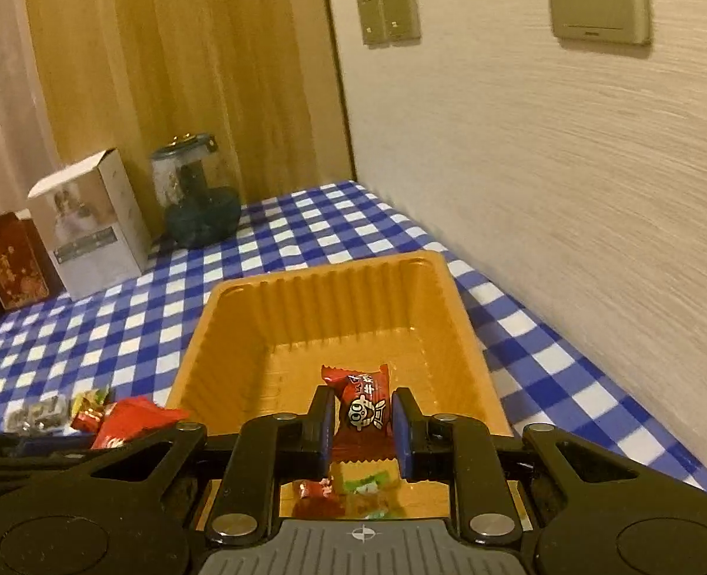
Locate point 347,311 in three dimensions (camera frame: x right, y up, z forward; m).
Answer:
(-0.005, -0.022, 0.405)

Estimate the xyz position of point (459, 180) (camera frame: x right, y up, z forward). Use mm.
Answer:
(116, 117, 460)

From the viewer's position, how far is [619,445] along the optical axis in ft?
0.82

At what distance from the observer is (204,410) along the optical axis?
11.70 inches

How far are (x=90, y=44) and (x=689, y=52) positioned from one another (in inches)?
29.99

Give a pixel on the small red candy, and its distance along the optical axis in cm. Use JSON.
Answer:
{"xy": [364, 407], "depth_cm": 13.7}

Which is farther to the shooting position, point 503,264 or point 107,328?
point 107,328

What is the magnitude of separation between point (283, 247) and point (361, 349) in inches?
10.23

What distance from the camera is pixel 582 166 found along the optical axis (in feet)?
0.91

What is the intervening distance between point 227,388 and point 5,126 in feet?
5.10

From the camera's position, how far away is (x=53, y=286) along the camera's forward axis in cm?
61.1

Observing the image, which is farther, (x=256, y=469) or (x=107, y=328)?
(x=107, y=328)

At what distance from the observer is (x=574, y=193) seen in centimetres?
29.6

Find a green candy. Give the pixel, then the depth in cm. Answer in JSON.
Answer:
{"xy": [367, 483], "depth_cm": 25.5}

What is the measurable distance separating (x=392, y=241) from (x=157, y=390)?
337 mm

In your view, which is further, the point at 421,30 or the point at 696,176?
the point at 421,30

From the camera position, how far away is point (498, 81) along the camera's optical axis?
337mm

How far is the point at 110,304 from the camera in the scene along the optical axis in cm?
55.3

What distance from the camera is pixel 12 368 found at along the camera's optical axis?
455 millimetres
